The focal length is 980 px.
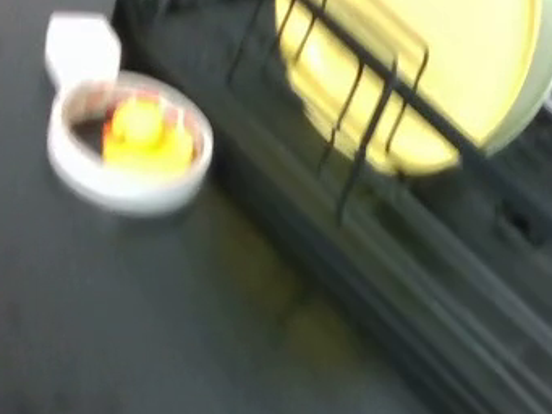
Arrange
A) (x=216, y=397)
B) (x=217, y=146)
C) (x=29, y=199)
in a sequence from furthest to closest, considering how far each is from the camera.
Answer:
(x=217, y=146) → (x=29, y=199) → (x=216, y=397)

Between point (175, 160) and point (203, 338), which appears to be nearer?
point (203, 338)

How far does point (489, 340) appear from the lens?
1.772 ft

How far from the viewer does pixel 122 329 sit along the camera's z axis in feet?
1.594

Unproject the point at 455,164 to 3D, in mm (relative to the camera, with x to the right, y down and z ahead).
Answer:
(122, -29, 662)

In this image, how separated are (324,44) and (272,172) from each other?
0.354 ft

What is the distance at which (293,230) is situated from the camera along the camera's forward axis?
57.2 cm

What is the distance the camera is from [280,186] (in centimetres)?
58.1

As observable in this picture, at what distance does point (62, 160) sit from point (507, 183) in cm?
24.5

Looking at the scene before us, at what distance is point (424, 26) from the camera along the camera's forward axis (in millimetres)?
616

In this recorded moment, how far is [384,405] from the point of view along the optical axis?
0.503 m

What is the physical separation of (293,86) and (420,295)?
0.178 meters

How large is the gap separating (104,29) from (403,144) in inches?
7.86

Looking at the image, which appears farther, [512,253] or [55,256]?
[512,253]

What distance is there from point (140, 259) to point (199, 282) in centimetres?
3.4

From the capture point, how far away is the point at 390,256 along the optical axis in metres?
0.566

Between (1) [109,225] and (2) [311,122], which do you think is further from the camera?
(2) [311,122]

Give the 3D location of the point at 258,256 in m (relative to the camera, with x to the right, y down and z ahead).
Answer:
(-0.010, 0.028, 0.558)

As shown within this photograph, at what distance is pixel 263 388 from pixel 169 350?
0.050m

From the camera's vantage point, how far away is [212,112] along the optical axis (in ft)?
2.010

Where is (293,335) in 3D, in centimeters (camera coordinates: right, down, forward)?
(0.9, 6.9, 52.0)

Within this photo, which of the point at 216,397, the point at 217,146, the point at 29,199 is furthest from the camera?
the point at 217,146

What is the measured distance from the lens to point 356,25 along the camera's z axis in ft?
2.122
